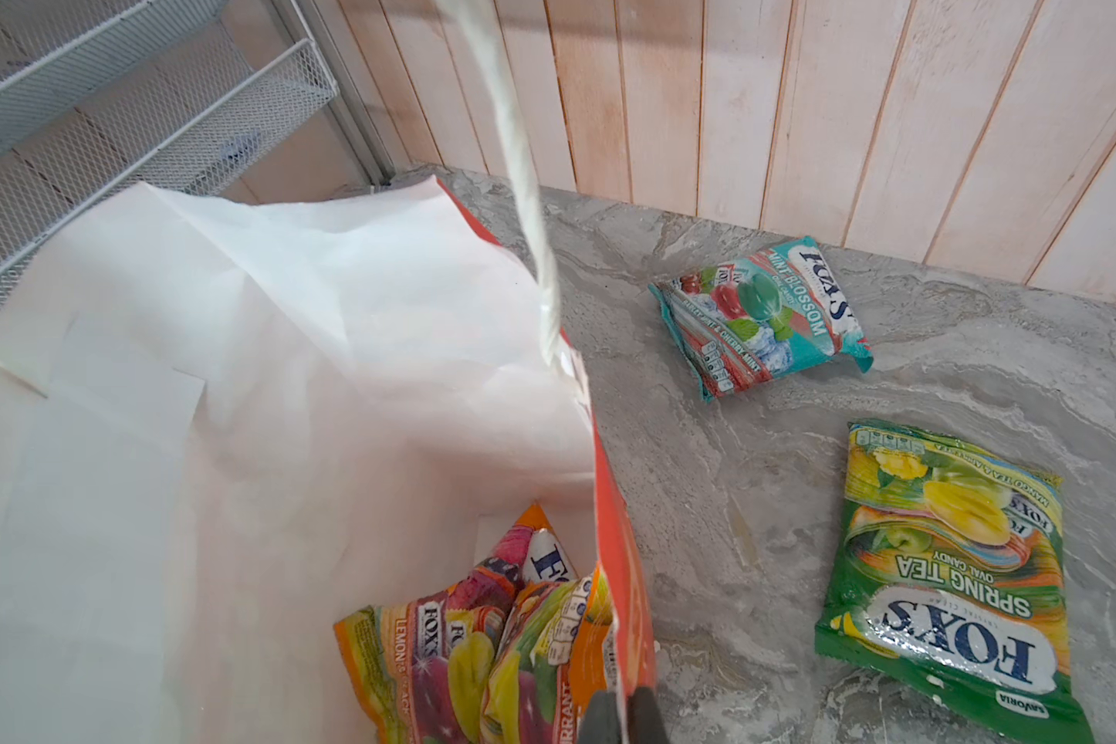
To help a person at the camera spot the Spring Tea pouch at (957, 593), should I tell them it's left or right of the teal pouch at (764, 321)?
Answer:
Right.
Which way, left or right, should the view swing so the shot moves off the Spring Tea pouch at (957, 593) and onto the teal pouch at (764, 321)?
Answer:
Left.
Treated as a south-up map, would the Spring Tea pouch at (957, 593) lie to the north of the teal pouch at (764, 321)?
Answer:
Yes.
